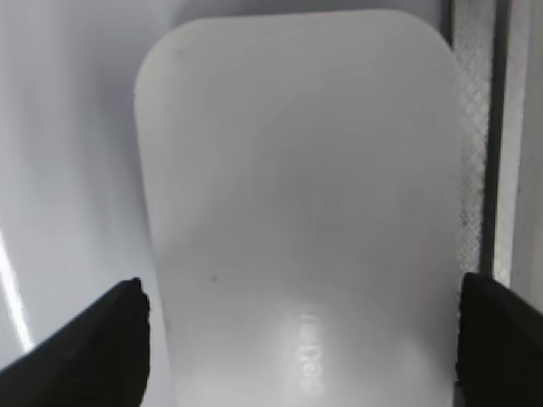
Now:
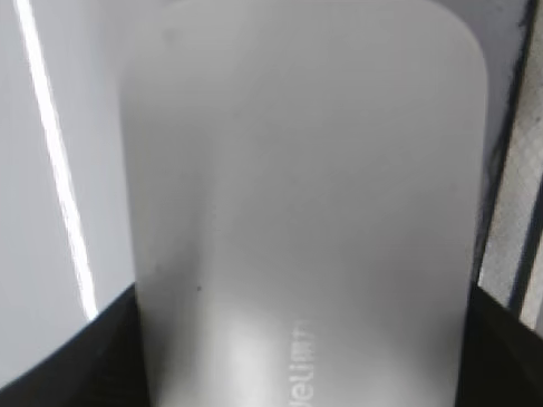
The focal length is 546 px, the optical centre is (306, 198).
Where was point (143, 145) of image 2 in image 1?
moved
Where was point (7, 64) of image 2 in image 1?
out of view
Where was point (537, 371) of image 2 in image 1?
on the gripper
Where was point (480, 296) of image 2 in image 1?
on the gripper
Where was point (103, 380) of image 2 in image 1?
on the gripper
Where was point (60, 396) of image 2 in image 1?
on the gripper
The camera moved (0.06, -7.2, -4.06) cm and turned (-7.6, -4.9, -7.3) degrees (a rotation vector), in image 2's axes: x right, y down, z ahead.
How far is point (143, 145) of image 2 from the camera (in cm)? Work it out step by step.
Same point in image 1: it moved, so can't triangulate
Depth by eye ~ 9.4 cm
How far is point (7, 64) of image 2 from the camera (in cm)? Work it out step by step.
Same point in image 1: out of view, so can't triangulate
Depth by eye ~ 15.3 cm
